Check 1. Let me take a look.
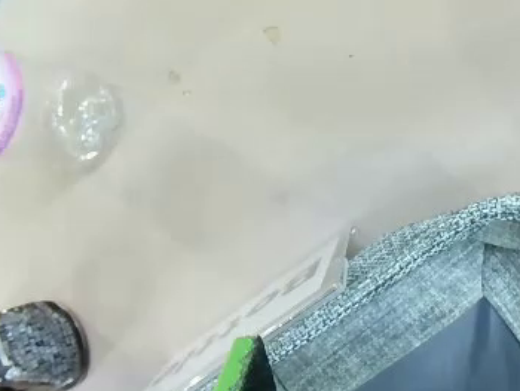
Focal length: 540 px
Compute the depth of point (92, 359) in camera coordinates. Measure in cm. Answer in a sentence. Its depth is about 29.8cm.
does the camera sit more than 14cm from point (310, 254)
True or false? True
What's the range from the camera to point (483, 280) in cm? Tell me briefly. Close to 21.2cm.
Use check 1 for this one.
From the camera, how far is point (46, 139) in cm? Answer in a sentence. Its depth is about 32.6cm.
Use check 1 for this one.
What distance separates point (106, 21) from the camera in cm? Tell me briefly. 31.6cm.
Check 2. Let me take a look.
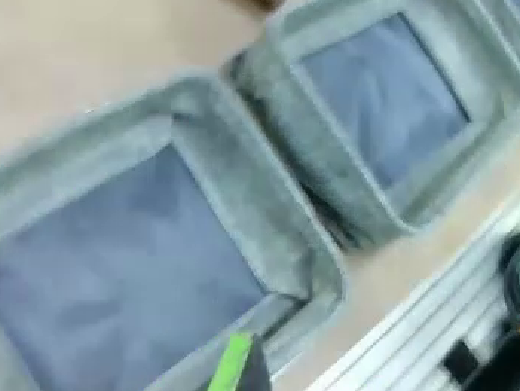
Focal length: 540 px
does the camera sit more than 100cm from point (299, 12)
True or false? False
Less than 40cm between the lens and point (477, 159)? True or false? False
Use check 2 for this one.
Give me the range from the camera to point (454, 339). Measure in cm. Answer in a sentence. I'd say 70.8cm.
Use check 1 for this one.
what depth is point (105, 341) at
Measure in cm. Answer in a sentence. Its depth is about 29.6cm.
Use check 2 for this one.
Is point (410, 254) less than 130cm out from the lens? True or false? True
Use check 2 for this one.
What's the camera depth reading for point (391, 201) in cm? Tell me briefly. 53.5cm from the camera.
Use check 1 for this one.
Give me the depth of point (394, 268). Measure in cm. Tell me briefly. 16.0cm or so.
